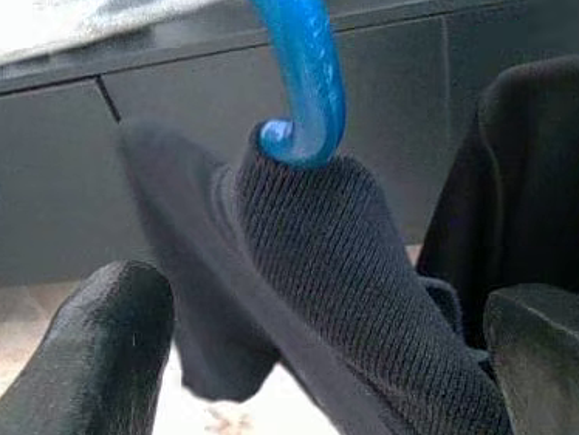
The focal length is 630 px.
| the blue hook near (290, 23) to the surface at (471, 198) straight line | 18.9 cm |
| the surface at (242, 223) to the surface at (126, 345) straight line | 2.4 cm |
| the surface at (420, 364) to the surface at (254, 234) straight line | 3.1 cm |
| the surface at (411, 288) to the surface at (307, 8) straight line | 4.4 cm |
